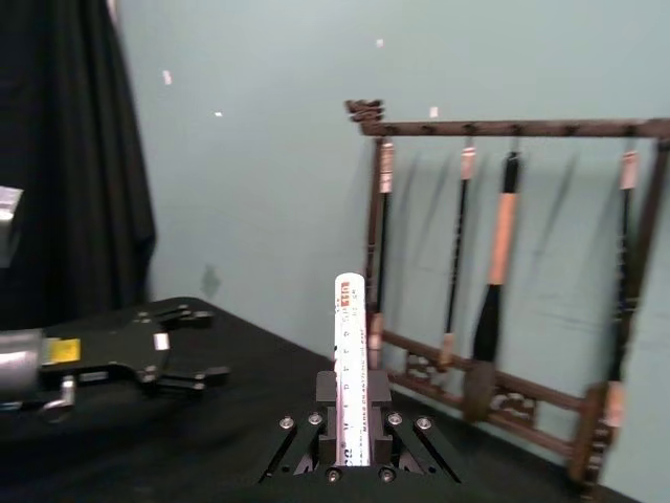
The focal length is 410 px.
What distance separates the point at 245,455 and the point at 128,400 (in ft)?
0.597

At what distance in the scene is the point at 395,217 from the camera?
20.36 inches

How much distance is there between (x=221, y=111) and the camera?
0.738 m

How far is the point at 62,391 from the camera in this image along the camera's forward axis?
330 millimetres

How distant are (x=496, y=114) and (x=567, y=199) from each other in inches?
4.40

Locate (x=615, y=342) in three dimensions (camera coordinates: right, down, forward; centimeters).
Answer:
(22.1, 7.1, 32.0)

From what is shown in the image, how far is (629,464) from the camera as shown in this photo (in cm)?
37.9

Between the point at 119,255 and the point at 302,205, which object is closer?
the point at 302,205

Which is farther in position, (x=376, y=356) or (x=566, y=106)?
(x=376, y=356)

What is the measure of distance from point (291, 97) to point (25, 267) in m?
0.715

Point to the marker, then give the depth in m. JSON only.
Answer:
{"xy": [350, 367], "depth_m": 0.157}

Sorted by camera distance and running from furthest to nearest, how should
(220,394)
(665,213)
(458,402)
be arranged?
1. (220,394)
2. (458,402)
3. (665,213)

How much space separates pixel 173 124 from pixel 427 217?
0.617m

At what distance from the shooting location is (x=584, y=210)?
1.227 feet

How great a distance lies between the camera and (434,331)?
502 millimetres

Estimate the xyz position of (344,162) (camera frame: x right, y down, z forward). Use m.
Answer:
(0.016, -0.122, 0.566)

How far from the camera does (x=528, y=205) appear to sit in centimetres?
40.6

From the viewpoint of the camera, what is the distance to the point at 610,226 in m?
0.362
